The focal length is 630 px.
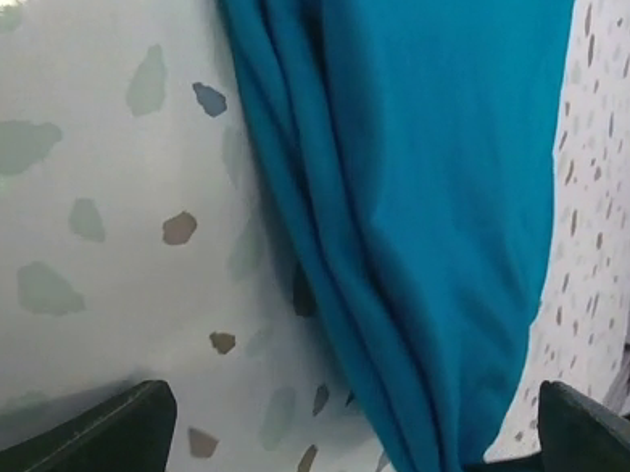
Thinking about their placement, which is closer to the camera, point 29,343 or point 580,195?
point 29,343

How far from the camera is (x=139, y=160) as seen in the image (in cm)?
14.4

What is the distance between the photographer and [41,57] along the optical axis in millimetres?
124

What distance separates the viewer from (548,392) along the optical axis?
0.134 meters

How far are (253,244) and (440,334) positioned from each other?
0.059 meters

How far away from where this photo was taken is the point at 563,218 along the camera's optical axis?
41.6 centimetres

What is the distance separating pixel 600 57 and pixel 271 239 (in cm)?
34.5

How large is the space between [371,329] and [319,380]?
4.8 cm

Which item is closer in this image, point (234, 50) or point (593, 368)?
point (234, 50)

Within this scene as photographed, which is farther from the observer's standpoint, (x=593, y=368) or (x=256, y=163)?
(x=593, y=368)

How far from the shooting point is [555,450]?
12.6 cm

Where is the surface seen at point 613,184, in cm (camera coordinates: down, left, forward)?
(-4.6, -26.0, 52.7)

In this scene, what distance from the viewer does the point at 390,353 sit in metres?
0.173

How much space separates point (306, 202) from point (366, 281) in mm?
27

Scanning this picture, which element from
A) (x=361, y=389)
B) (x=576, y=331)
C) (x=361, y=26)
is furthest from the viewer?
(x=576, y=331)

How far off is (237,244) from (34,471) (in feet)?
0.287

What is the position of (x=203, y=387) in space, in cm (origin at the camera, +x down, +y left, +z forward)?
(4.1, 2.9, 16.9)

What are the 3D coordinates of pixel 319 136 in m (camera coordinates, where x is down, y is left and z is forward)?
(-0.025, -0.002, 0.162)

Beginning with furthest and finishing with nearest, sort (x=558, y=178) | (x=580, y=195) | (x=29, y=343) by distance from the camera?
(x=580, y=195), (x=558, y=178), (x=29, y=343)

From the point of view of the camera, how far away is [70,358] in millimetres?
136

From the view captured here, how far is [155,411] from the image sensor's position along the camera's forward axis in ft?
0.455

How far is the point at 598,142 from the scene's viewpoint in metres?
0.461

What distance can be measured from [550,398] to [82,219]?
106mm
